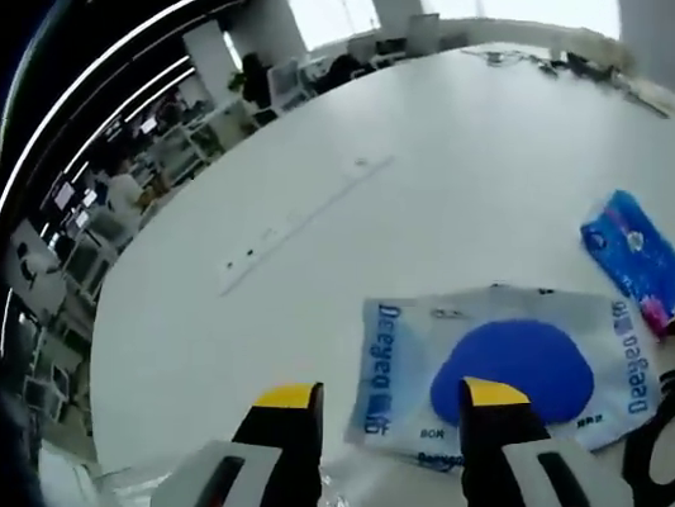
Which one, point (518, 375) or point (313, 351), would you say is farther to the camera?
point (313, 351)

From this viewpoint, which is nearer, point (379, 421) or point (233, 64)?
point (379, 421)

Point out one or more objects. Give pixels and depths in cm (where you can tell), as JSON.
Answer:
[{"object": "blue disc", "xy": [507, 369], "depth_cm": 13.2}, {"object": "crumpled clear plastic wrapper", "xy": [139, 494]}, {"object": "white desk", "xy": [431, 198], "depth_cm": 27.9}, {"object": "coiled black cable", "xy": [666, 445]}, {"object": "blue printed packet", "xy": [641, 255]}]

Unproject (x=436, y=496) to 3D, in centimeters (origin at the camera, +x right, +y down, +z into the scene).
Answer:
(5.3, 15.0, 10.6)

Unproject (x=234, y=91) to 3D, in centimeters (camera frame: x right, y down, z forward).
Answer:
(-137.5, -201.7, 277.3)

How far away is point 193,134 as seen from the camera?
7.724 ft

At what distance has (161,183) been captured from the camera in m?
2.314

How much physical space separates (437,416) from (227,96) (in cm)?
561.5

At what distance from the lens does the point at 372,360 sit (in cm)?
16.1

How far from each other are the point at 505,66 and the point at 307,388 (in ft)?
3.241

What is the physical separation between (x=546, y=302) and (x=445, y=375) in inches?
3.61

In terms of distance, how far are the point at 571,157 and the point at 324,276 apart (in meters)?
0.356

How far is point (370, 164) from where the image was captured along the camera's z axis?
373 mm

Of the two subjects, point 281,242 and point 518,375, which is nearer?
point 518,375

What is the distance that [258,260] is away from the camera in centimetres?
32.0

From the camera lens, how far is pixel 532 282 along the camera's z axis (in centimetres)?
17.2

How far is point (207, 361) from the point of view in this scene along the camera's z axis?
0.818 feet

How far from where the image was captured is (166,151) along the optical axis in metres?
2.251
